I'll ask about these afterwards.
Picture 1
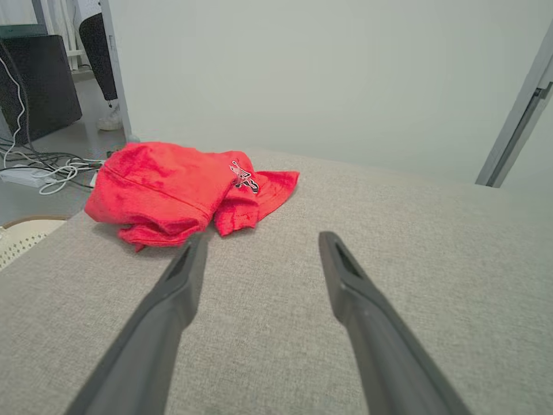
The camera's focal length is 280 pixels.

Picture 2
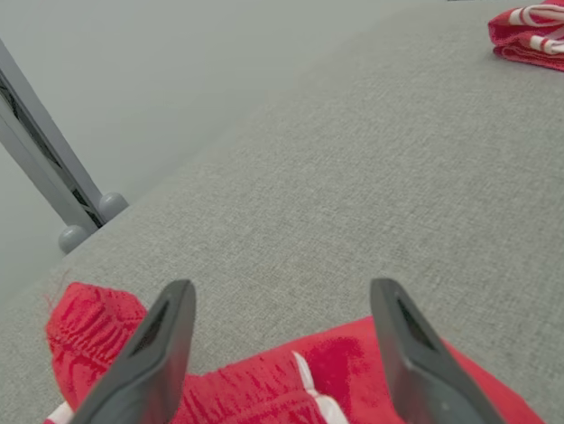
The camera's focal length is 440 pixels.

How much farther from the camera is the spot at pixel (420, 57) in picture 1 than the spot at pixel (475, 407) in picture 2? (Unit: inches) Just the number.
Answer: 21.4
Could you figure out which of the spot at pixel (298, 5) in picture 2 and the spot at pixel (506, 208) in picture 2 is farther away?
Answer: spot at pixel (298, 5) in picture 2
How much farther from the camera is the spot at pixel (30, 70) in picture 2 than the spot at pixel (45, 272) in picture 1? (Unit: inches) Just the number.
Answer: 11.7
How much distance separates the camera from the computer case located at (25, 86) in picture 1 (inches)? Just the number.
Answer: 48.9
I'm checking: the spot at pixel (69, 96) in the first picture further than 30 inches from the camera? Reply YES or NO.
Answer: YES
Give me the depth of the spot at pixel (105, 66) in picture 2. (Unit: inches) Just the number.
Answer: 23.2
